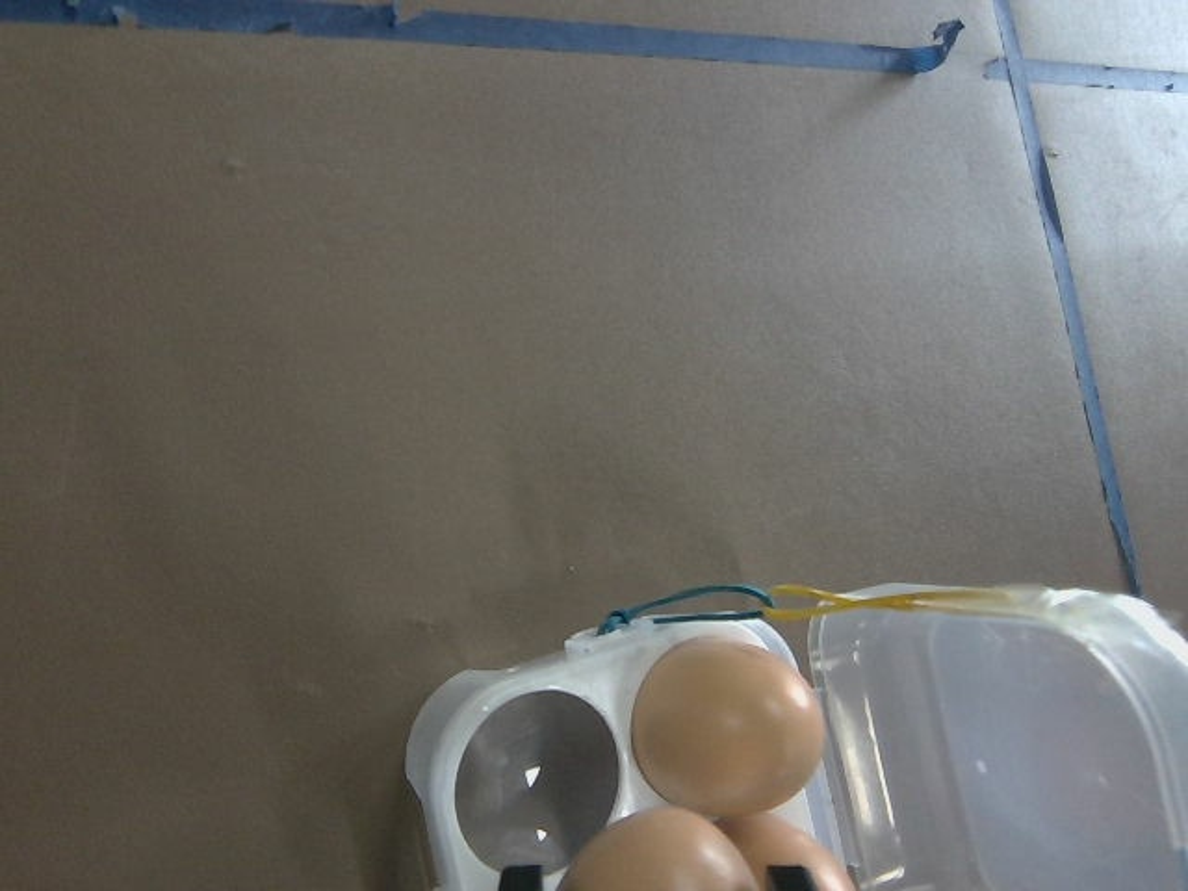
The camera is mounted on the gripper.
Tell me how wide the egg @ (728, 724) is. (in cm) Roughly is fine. approx. 5 cm
